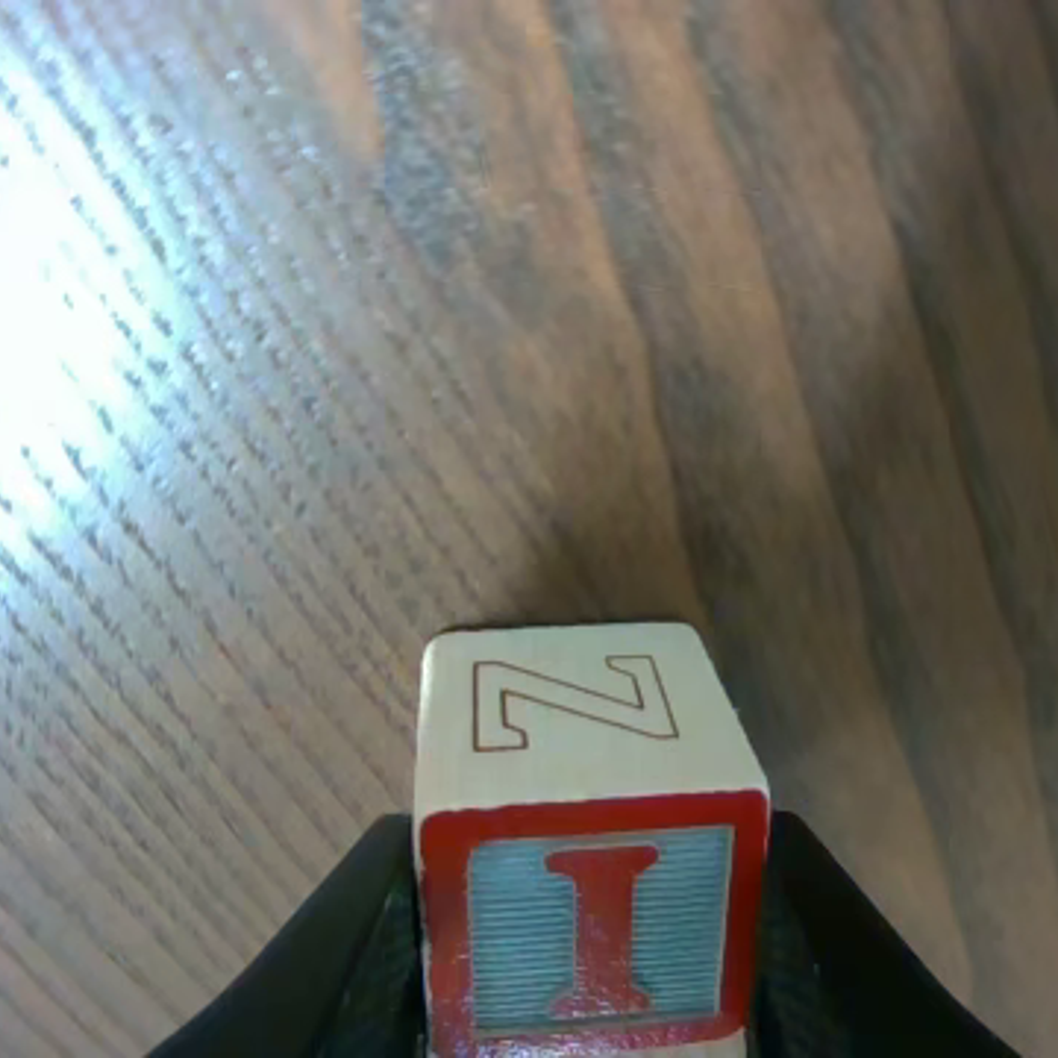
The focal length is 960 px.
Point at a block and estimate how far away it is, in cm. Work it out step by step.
Location: (589, 774)
Edges: (415, 843), (765, 835)
Span in pixels = sqrt((765 - 415)^2 + (843 - 835)^2) = 350 px
Physical span ≈ 2.9 cm
Depth = focal length * physical span / span in pixels = 960 * 2.9 / 350 = 8.0 cm
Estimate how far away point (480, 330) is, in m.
0.10
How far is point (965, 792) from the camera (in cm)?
12.4
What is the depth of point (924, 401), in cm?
10.4
